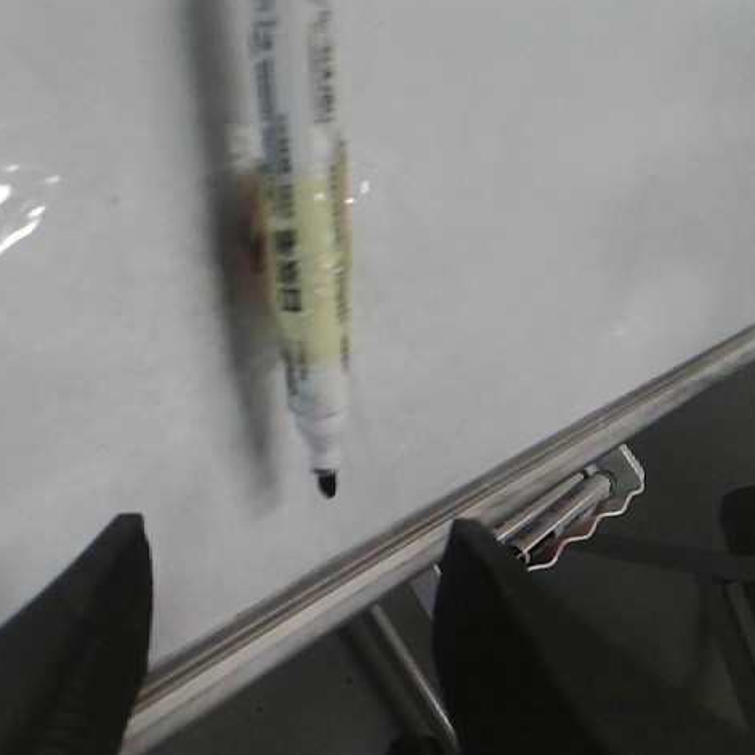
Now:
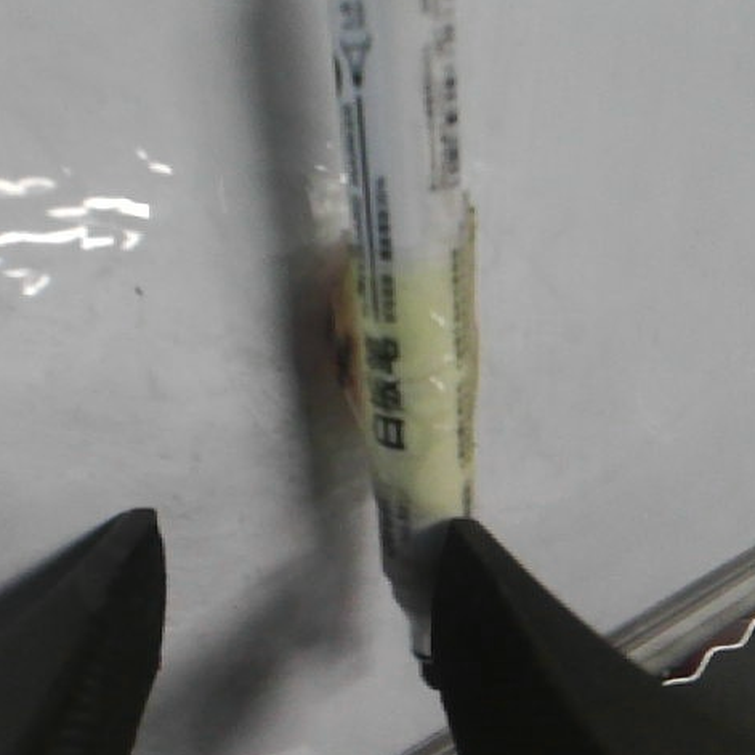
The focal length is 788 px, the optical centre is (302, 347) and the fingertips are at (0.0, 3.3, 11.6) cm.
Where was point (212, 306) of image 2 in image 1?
[163, 214]
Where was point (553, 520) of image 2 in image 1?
[413, 393]
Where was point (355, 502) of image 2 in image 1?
[268, 369]
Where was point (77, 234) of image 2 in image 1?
[71, 157]
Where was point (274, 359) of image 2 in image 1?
[207, 257]
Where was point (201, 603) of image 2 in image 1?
[159, 441]
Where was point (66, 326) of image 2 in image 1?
[63, 224]
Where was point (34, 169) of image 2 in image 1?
[43, 109]
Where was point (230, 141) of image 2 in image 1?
[174, 92]
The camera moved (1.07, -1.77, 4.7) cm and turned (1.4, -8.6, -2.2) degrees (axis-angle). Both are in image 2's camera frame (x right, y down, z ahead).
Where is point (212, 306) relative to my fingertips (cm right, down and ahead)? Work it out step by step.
Match in image 1: (163, 214)
Lens distortion: small
Without the rotation = (163, 214) rotated by (-1.4, 8.6, 2.2) degrees = (288, 233)
Parallax in x = 288 - 212 = 76 px
Pixels from centre = 288 - 302 = -14 px
Depth = (focal length * move right - pixels from centre * move ahead) / parallax = (788 * 1.07 - (-14) * 4.7) / 76 = (843.16 - (-65.8)) / 76 = 908.96 / 76 = 12.0 cm
Right of the camera = (x - centre x) * depth / focal length = (212 - 302) * 12.0 / 788 = -1.4 cm
Down from the camera = (y - centre y) * depth / focal length = (306 - 347) * 12.0 / 788 = -0.6 cm
From the fingertips = (right, down, depth) - fingertips = (-1.4, -0.6, 12.0) - (0.0, 3.3, 11.6) = (-1.4, -3.9, 0.4) cm
Between the fingers? no
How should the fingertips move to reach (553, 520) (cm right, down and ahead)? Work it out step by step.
Match in image 1: (413, 393)
Lens distortion: small
Without the rotation = (413, 393) rotated by (-1.4, 8.6, 2.2) degrees = (535, 421)
Parallax in y = 421 - 520 = -99 px
Pixels from centre = 421 - 347 = 74 px
Depth = (focal length * move down - pixels from centre * move ahead) / parallax = (788 * (-1.77) - 74 * 4.7) / (-99) = (-1394.76 - 347.8) / (-99) = -1742.56 / (-99) = 17.6 cm
Right of the camera = (x - centre x) * depth / focal length = (553 - 302) * 17.6 / 788 = 5.6 cm
Down from the camera = (y - centre y) * depth / focal length = (520 - 347) * 17.6 / 788 = 3.9 cm
From the fingertips = (right, down, depth) - fingertips = (5.6, 3.9, 17.6) - (0.0, 3.3, 11.6) = (5.6, 0.6, 6.0) cm
Between the fingers? no
